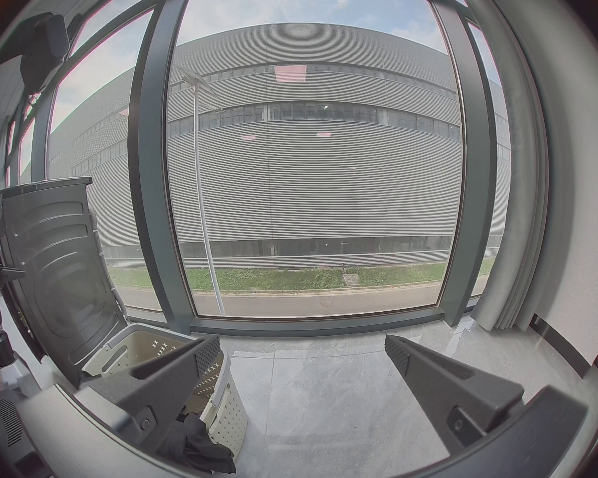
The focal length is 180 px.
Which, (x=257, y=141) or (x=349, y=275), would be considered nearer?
(x=257, y=141)

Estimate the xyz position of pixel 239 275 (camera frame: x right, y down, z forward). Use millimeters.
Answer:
(-300, 184, 862)

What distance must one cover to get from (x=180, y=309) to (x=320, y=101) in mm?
1150

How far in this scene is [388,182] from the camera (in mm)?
759

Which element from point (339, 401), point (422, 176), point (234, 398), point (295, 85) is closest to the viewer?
point (234, 398)

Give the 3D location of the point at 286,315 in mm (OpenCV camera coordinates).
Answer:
(-68, 416, 924)

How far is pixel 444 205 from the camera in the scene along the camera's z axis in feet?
2.58

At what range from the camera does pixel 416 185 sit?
761mm

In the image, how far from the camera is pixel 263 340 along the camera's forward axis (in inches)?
31.60

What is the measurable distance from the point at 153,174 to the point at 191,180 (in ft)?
0.59

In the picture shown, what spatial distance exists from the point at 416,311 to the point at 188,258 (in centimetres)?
130.9

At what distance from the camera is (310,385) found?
559mm

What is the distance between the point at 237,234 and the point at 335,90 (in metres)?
0.79

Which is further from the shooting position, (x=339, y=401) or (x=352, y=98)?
(x=352, y=98)

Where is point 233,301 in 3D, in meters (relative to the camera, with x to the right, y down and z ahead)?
(-0.353, 0.339, 0.901)

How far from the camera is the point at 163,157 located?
615 millimetres

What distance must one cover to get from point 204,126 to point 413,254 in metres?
1.20

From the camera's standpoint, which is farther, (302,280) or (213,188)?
(302,280)

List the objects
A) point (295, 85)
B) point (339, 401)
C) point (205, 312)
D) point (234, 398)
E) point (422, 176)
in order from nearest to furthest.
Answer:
point (234, 398)
point (339, 401)
point (295, 85)
point (422, 176)
point (205, 312)

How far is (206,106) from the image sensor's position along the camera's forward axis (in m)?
0.65

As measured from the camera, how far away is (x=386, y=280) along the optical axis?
0.89 metres

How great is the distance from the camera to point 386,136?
701 mm

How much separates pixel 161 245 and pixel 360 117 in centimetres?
102.3
